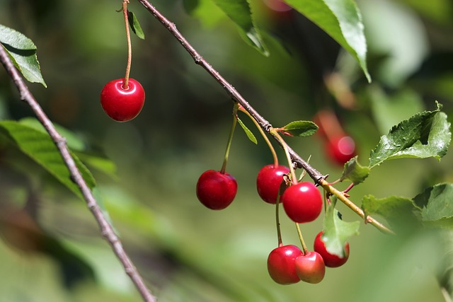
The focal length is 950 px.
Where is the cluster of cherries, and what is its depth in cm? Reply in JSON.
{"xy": [294, 207], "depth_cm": 35.1}
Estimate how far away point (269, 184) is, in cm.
39.4
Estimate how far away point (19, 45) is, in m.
0.38
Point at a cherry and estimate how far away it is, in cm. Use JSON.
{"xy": [122, 100], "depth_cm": 38.9}
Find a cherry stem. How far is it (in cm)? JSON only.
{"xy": [230, 138], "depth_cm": 39.0}
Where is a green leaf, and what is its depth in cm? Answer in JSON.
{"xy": [415, 138], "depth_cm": 37.8}
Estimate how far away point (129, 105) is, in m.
0.39
